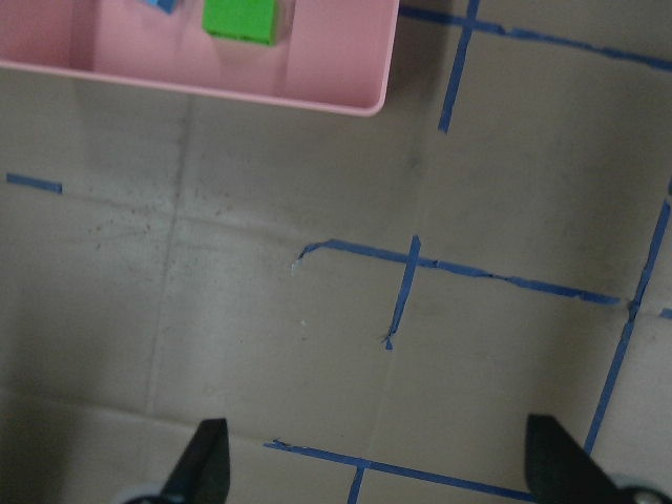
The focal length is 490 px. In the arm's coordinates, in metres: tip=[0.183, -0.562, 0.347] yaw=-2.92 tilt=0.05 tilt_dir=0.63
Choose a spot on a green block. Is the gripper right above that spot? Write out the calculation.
Green block: at (242, 20)
Going straight down, the gripper lands at: (365, 269)
Gap right in the picture ≈ -0.109 m
Gap up in the picture ≈ 0.238 m
Picture right, in the arm's axes = (cos(yaw), sin(yaw)) = (cos(-2.92), sin(-2.92)) = (-0.976, -0.220)
Picture up, in the arm's axes = (-sin(yaw), cos(yaw)) = (0.220, -0.976)
Move = gap right × picture right + gap up × picture up = -0.109 × (-0.976, -0.220) + 0.238 × (0.220, -0.976) = (0.159, -0.208) m
Goal = tip + move = (0.183, -0.562) + (0.159, -0.208) = (0.342, -0.770) m
Length of the move = √(0.159² + (-0.208)²) = 0.262 m
Lined up (within 0.02 m)? 0.262 ≥ 0.02, so no
